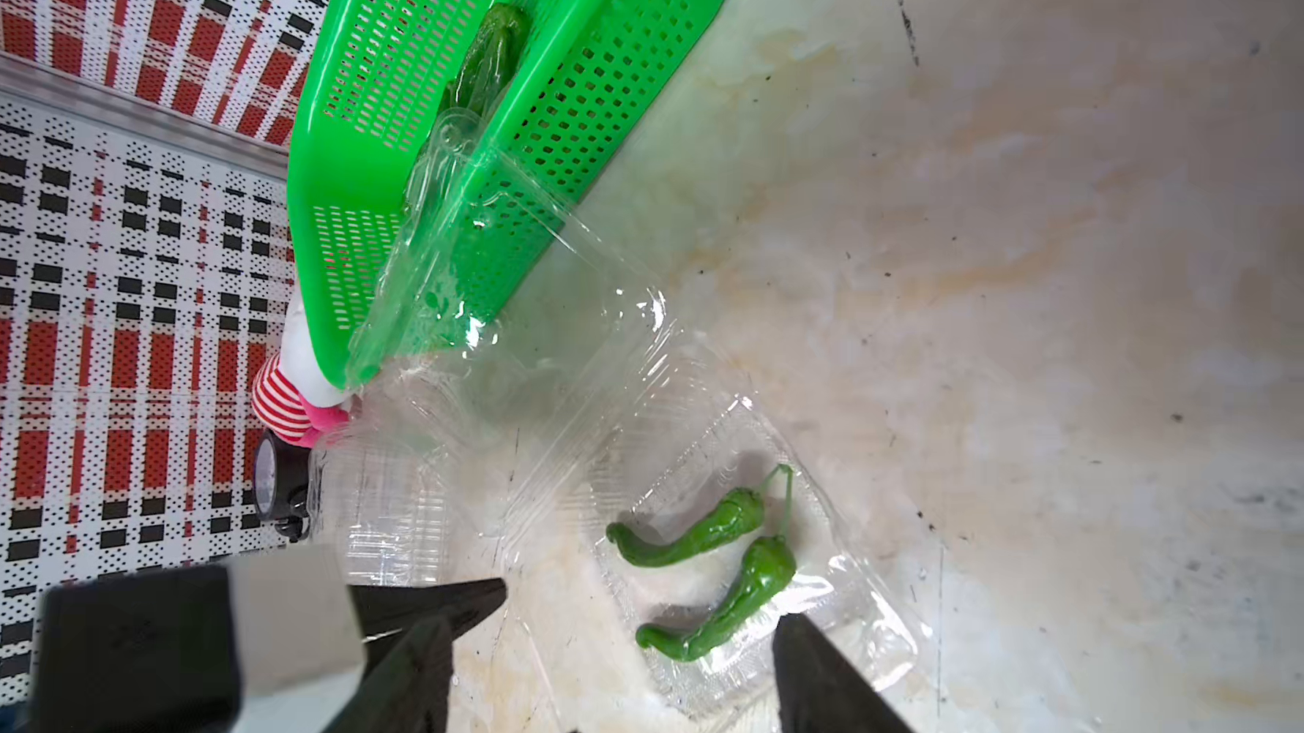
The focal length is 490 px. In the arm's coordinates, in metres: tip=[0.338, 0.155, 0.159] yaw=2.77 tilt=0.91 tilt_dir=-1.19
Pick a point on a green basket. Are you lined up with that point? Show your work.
Green basket: at (613, 36)
Going straight down, the gripper lands at: (845, 555)
Error right in the picture ≈ -0.066 m
Error up in the picture ≈ 0.217 m
Picture right, in the arm's axes = (cos(yaw), sin(yaw)) = (cos(2.77), sin(2.77)) = (-0.932, 0.363)
Picture up, in the arm's axes = (-sin(yaw), cos(yaw)) = (-0.363, -0.932)
Move = error right × picture right + error up × picture up = -0.066 × (-0.932, 0.363) + 0.217 × (-0.363, -0.932) = (-0.017, -0.226) m
Target = tip + move = (0.338, 0.155) + (-0.017, -0.226) = (0.321, -0.071) m
Distance to move = √((-0.017)² + (-0.226)²) = 0.227 m
Lined up (within 0.02 m)? 0.227 ≥ 0.02, so no
